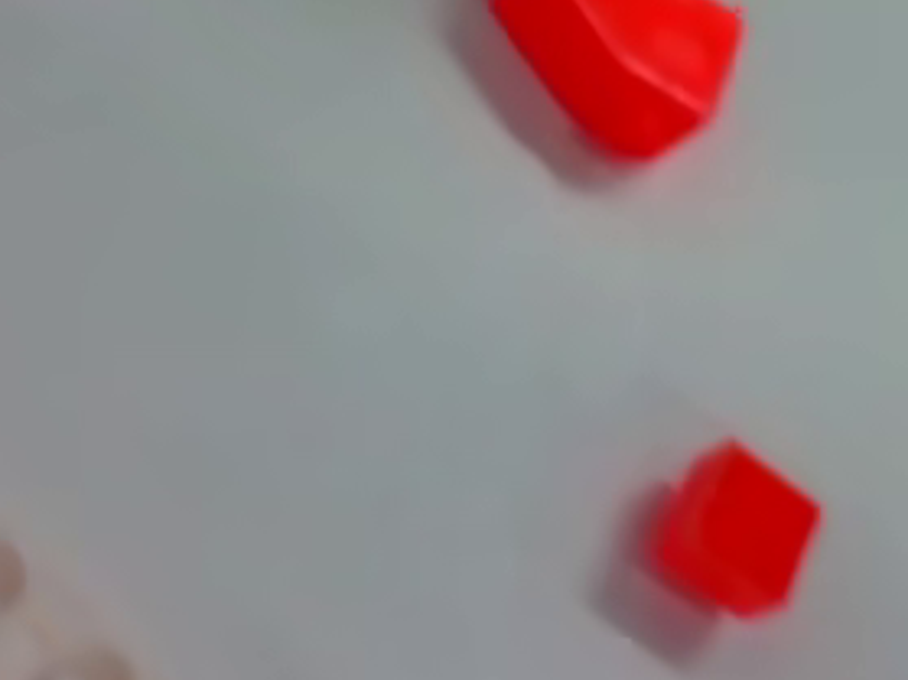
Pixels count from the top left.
Operator: From this photo, how wide is the small red cube? Answer in centimeters. A rough figure will do.
Robot: 2 cm
Operator: Quick check: how far is the small red cube at [733, 528] from the red wedge at [613, 30]? Answer in centimeters. A rough figure will do.
Robot: 7 cm
